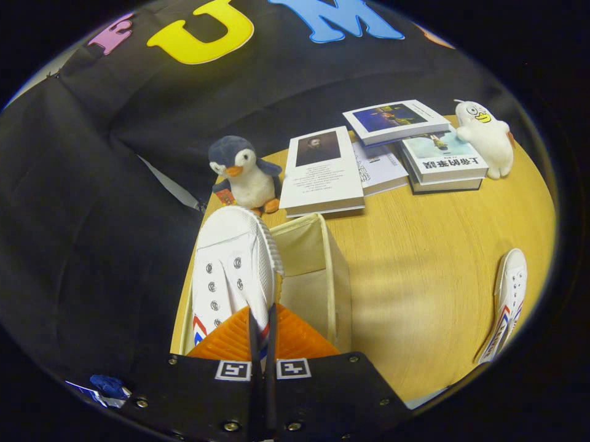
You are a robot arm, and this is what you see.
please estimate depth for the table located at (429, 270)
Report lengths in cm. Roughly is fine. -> That's 28 centimeters.
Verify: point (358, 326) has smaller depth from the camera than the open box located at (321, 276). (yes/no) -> Yes
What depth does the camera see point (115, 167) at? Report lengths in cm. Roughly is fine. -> About 58 centimeters.
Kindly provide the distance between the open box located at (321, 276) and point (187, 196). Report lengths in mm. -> The distance is about 989 millimeters.
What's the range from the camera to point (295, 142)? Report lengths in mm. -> Close to 541 millimeters.
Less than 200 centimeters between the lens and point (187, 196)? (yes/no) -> Yes
